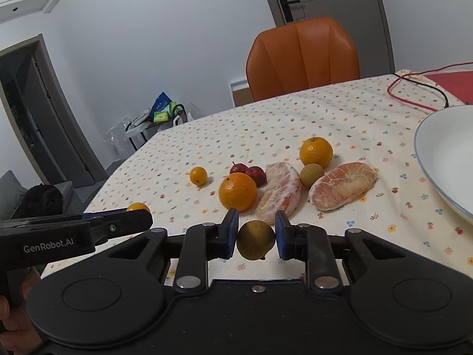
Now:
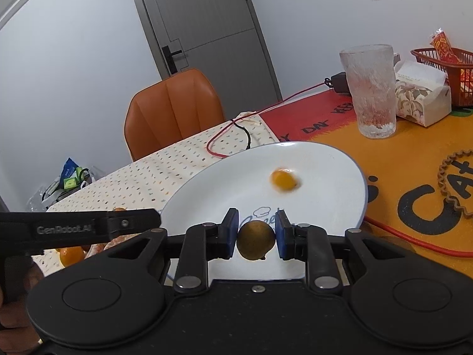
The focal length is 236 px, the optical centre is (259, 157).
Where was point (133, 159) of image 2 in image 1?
[254, 98]
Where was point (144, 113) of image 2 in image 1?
[270, 53]
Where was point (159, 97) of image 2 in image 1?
[288, 40]
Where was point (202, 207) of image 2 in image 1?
[439, 152]
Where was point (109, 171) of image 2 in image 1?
[206, 110]
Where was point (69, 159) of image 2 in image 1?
[163, 93]
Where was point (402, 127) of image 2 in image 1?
out of view
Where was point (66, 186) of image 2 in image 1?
[156, 120]
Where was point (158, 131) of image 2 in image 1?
[283, 73]
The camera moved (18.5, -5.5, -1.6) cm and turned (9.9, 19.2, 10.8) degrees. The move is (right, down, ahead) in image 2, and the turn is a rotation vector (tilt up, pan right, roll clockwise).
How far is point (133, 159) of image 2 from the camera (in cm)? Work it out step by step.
Match in image 1: (254, 98)
Lens distortion: too large to triangulate
Depth by eye ~ 97.6 cm
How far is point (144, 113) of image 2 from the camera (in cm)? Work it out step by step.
Match in image 1: (270, 53)
Lens distortion: too large to triangulate
Depth by eye ~ 100.0 cm
